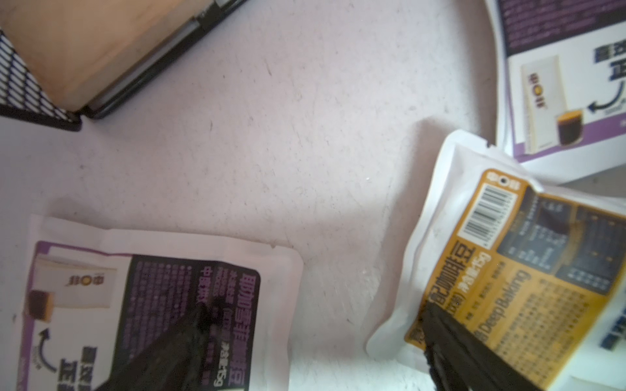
What's the depth to point 277,330? Roughly is fine. Tell me briefly.
From the viewpoint of this photo, point 277,330 is 10 centimeters away.
Judge whether the yellow pouch at 501,271 lies more than 3.6 centimeters away from the camera.
Yep
How much is the distance from point 217,347 to the yellow pouch at 501,271? Roughly is fine. Tell me briefly.
Straight-line distance, point 217,347 to the yellow pouch at 501,271: 12 centimeters.
How far back from the lens is point 229,99? Roughly is fine. Tell me briefly.
Point 229,99 lies at roughly 10 centimeters from the camera.
Estimate the distance that separates point 229,99 and point 89,141. Roughly is fine. Tell me briefly.
Point 229,99 and point 89,141 sit about 7 centimeters from each other.
I need to know: is point 306,332 over 20 centimeters from the camera?
Nope
